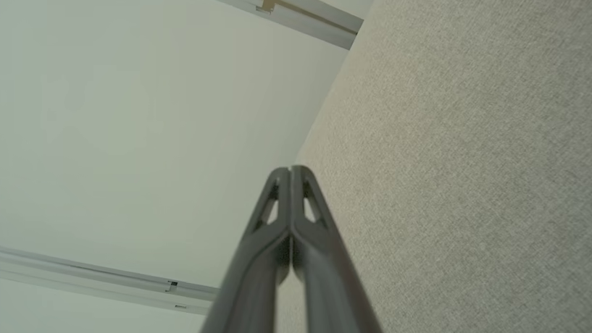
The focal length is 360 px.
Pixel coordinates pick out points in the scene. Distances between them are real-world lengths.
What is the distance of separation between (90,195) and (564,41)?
113.1cm

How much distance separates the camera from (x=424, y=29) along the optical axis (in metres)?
0.322

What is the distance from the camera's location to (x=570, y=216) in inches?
7.18

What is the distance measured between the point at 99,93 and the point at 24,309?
70.3 cm

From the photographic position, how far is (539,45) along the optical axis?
0.690ft

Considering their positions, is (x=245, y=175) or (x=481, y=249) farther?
(x=245, y=175)

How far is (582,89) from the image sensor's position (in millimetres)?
184

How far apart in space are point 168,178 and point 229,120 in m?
0.265

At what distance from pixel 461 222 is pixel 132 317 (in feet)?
3.652

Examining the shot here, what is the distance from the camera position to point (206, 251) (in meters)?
1.210

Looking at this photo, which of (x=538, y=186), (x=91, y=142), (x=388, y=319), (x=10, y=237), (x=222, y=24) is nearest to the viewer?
(x=538, y=186)

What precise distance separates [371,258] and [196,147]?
2.435ft

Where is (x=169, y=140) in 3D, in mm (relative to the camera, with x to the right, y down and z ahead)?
(-337, -71, 947)

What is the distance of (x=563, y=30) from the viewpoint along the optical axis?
198 mm

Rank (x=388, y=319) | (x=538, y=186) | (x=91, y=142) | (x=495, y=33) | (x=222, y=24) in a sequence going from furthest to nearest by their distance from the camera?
(x=91, y=142) → (x=222, y=24) → (x=388, y=319) → (x=495, y=33) → (x=538, y=186)

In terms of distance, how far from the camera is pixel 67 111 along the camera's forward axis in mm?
868

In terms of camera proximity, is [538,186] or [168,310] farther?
[168,310]

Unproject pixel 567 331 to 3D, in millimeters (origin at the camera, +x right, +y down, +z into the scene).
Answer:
(133, 81, 180)

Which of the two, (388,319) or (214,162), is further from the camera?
(214,162)

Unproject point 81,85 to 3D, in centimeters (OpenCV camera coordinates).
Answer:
(-52.0, -19.8, 83.3)

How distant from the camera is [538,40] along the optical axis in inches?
8.29

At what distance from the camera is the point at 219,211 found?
3.634ft

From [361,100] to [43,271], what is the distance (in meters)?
1.226
